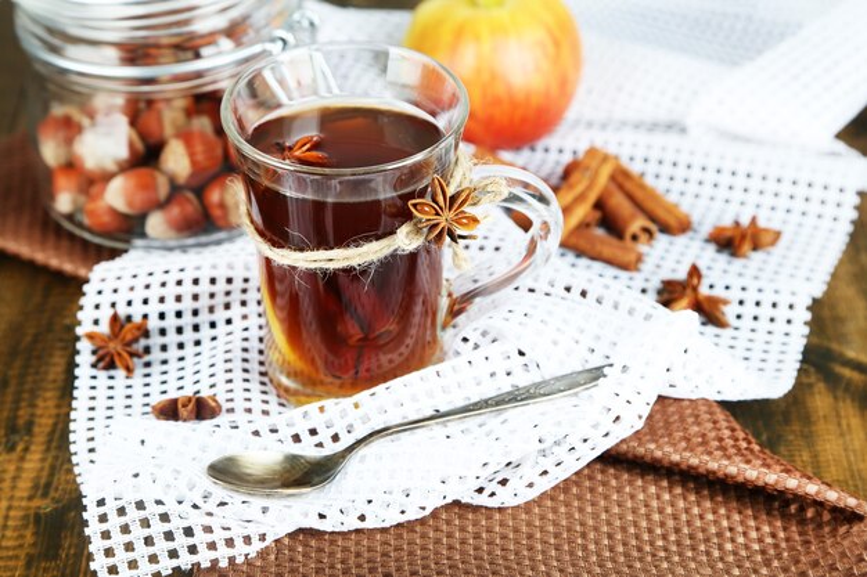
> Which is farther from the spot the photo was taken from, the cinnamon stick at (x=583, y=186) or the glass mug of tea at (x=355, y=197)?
cinnamon stick
